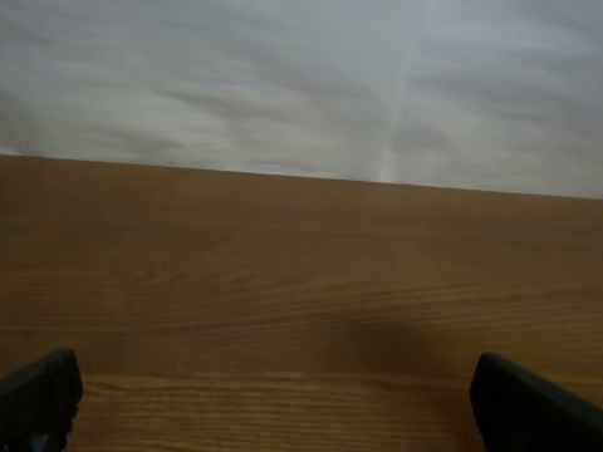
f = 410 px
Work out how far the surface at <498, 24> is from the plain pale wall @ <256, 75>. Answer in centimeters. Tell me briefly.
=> The distance is about 34.3 cm.
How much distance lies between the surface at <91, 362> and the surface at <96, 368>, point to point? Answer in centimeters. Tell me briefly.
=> Around 0.7 cm.
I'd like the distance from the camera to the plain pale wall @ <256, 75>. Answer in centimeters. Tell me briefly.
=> It's about 56.8 cm away.
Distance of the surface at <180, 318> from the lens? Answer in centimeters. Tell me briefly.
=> The depth is 34.5 cm.
